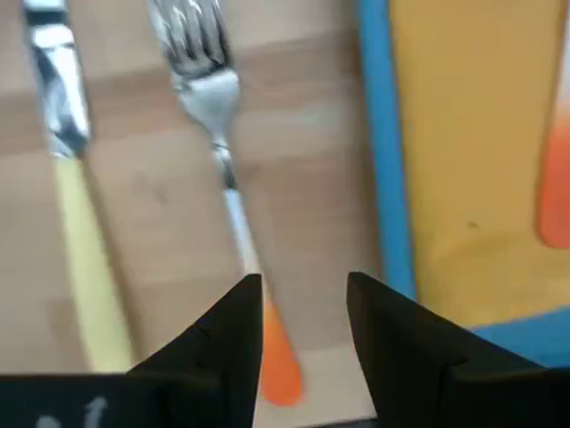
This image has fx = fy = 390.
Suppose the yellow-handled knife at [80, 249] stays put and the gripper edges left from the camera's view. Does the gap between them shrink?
yes
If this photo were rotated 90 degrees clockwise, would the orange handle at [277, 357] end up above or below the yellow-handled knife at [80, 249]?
below
